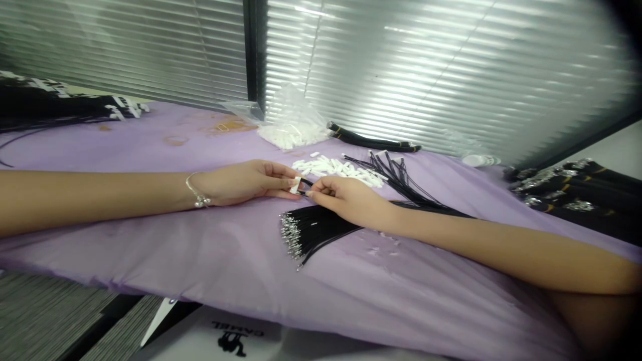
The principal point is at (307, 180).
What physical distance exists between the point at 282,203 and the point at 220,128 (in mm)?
384

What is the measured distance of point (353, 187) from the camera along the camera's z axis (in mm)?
183

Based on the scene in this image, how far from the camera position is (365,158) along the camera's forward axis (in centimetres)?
42.3

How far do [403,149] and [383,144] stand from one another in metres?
0.076

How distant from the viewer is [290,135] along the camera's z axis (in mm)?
433

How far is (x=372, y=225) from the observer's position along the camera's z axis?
6.86 inches

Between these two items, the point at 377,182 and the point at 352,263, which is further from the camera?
the point at 377,182

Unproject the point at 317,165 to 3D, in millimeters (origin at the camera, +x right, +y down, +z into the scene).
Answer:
(20, -41, 328)

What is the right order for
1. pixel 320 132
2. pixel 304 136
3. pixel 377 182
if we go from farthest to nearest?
pixel 320 132
pixel 304 136
pixel 377 182

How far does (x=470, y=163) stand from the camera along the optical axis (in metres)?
0.498

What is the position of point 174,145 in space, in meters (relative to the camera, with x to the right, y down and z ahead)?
(-0.265, -0.092, 0.312)

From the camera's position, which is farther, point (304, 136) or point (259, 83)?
point (259, 83)

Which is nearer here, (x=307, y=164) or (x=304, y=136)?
(x=307, y=164)

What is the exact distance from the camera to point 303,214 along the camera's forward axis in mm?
204

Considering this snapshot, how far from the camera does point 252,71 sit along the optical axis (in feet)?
1.561

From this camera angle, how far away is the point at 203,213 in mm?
181

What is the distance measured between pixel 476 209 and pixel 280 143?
43.3 cm

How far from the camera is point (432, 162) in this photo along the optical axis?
1.565 ft

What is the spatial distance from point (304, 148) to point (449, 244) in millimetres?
350

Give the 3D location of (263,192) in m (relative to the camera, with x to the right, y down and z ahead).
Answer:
(-0.064, 0.024, 0.224)

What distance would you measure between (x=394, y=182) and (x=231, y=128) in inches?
18.60

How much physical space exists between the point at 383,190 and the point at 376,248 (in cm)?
14.9

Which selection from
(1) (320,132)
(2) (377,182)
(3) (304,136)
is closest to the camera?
(2) (377,182)
